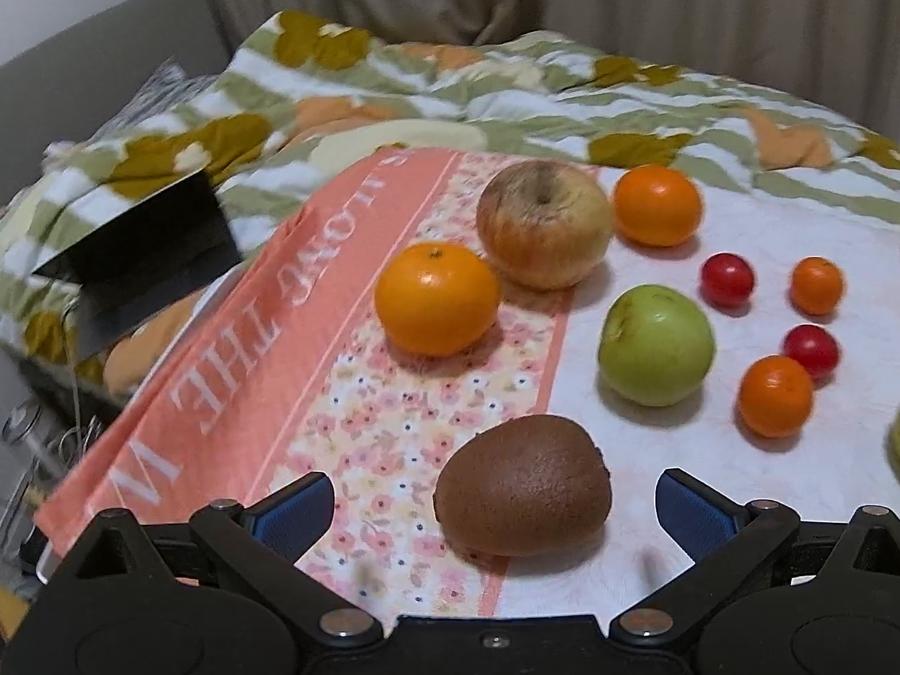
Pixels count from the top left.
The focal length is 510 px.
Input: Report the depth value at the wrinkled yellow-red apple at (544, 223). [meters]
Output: roughly 0.238 meters
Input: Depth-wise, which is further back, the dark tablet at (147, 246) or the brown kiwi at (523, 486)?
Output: the dark tablet
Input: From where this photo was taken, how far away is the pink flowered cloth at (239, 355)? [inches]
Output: roughly 9.2 inches
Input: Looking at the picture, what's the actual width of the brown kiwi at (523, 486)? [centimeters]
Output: roughly 6.3 centimeters
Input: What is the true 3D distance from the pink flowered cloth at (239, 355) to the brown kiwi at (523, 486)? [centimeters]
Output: roughly 15.9 centimeters
